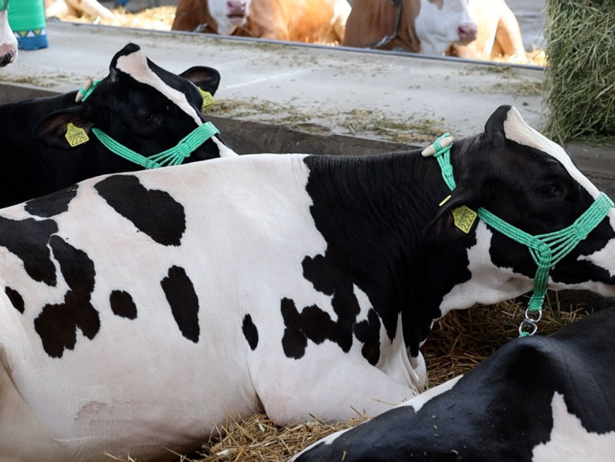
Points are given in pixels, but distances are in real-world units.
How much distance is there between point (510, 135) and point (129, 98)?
167 centimetres

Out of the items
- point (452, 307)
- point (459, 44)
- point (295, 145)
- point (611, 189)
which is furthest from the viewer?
point (459, 44)

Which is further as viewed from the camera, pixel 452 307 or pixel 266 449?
pixel 452 307

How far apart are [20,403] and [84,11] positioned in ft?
35.4

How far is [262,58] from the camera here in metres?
8.83

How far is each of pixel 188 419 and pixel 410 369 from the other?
896 millimetres

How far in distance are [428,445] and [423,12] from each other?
7.08m

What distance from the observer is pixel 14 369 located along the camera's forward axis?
2819 mm

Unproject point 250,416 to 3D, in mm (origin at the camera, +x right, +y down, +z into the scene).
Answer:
(-193, 620, 3232)

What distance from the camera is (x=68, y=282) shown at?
3.05 meters

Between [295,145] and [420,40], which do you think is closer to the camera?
[295,145]

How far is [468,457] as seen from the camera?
230cm

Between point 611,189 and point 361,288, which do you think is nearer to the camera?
point 361,288

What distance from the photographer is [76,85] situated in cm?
731

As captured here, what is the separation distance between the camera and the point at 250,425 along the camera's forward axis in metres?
3.13

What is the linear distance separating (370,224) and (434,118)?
2753mm

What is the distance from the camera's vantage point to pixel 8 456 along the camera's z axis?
283cm

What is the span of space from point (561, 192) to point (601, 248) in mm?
229

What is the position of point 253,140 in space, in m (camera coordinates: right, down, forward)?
(-0.33, -0.55, 5.85)

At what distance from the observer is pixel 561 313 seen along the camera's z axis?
14.0 ft

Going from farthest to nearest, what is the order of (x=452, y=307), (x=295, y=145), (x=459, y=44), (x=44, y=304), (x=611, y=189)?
1. (x=459, y=44)
2. (x=295, y=145)
3. (x=611, y=189)
4. (x=452, y=307)
5. (x=44, y=304)

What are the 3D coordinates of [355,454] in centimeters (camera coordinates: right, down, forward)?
(11, 54, 233)

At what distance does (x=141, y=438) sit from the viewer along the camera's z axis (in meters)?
3.05
